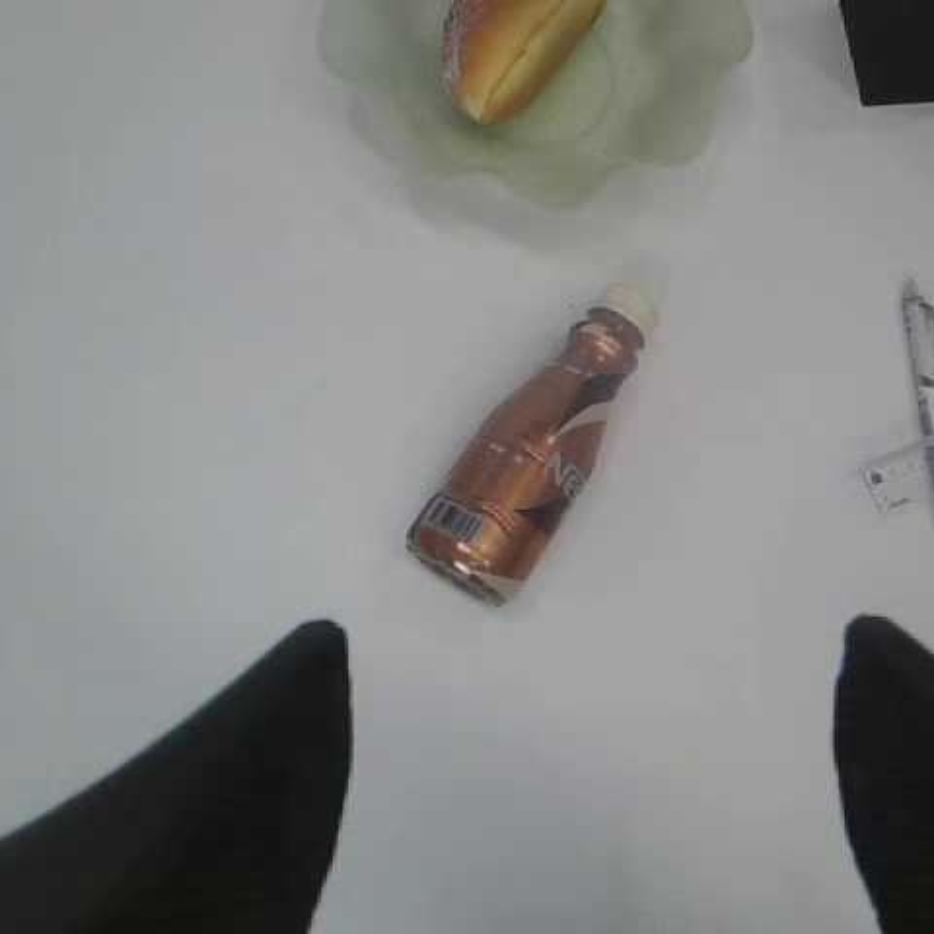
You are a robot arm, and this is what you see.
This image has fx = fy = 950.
Q: Report the horizontal and vertical correction that brings the gripper in line with the bread. In millimeters, please. Answer in a sentence.
A: The lateral and vertical move bringing the gripper in line with the bread is 41 millimeters left and 81 millimeters up.
Q: What's the depth of the bread in this frame, in millimeters? Answer in a sentence.
A: Relative to the camera, the bread sits at a depth of 477 millimeters.
